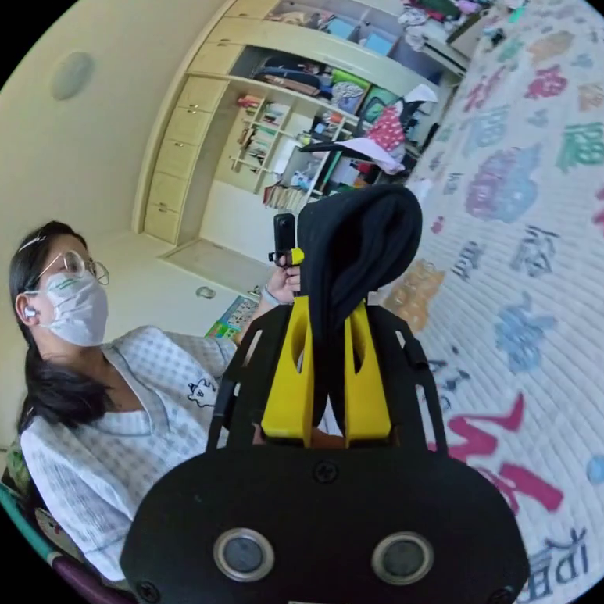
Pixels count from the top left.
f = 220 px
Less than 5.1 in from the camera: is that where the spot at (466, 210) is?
no
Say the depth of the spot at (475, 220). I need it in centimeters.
~29.2 cm
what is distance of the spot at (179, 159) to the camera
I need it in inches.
~79.5 in
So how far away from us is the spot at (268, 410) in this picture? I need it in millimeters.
~65 mm
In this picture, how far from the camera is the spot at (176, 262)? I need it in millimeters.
~2321 mm
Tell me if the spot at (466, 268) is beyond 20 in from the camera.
no
